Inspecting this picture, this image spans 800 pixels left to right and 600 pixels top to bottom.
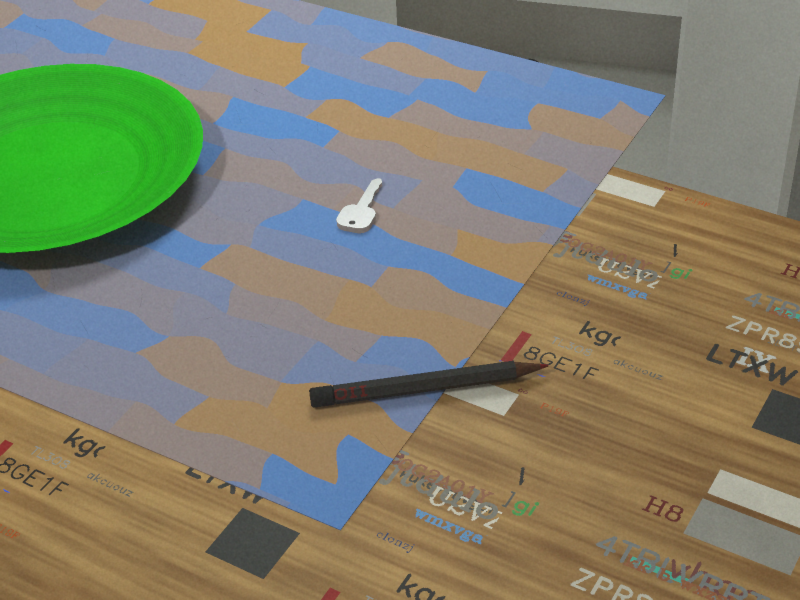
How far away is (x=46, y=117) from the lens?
92.7 centimetres

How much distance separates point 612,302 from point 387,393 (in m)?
0.139

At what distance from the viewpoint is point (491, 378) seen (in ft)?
2.413

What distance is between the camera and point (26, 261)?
2.718 ft

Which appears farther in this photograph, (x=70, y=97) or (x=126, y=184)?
(x=70, y=97)

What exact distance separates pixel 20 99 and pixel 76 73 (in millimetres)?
39

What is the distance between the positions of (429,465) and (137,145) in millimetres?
317

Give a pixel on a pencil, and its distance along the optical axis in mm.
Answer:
[420, 382], 732 mm

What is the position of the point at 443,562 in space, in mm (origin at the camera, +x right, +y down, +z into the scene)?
(19, 117, 658)

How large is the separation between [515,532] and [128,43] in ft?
1.626

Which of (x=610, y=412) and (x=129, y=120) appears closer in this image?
(x=610, y=412)

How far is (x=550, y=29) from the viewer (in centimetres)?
224.0

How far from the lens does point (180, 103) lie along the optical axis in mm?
907

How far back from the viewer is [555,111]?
92.1cm

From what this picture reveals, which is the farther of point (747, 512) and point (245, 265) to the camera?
point (245, 265)

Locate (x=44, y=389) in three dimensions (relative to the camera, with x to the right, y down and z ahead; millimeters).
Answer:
(-181, 46, 750)

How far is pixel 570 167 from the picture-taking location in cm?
87.6

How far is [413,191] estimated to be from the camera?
864 mm
